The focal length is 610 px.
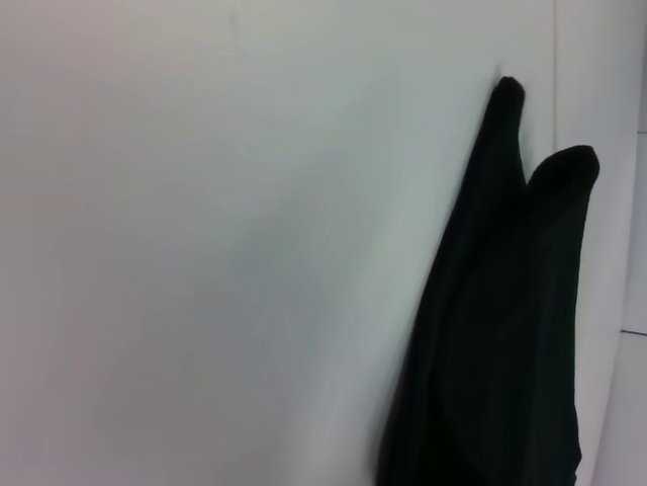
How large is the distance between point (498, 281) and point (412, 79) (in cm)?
9.4

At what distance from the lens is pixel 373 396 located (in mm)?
174

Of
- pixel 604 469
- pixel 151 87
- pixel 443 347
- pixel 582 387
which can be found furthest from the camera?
pixel 604 469

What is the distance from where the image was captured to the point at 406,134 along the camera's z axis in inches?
6.77

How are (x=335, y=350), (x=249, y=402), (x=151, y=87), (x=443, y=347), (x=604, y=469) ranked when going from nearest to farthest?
(x=151, y=87) < (x=249, y=402) < (x=335, y=350) < (x=443, y=347) < (x=604, y=469)

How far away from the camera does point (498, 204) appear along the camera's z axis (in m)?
0.25

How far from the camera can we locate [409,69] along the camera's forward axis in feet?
0.55

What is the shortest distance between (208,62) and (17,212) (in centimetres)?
4.0

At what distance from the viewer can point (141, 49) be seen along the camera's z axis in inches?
3.33

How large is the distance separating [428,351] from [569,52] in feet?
0.84

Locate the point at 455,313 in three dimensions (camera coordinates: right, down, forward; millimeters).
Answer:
(49, 24, 218)

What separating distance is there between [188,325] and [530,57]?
245mm

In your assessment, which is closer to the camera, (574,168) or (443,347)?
(443,347)

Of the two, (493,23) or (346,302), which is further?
(493,23)

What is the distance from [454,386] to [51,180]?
6.61 inches

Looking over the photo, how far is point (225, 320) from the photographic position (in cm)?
11.0

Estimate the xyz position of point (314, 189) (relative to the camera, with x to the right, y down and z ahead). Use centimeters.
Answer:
(0.0, -1.2, 13.1)

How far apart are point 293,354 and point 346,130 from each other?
2.03 inches

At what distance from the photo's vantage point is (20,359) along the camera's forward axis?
0.245 feet

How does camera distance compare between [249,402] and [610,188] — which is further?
[610,188]

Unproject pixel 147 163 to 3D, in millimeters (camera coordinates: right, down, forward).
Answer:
(-24, -12, 88)

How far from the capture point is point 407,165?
17.5cm

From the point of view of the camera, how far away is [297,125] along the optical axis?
12.2 cm
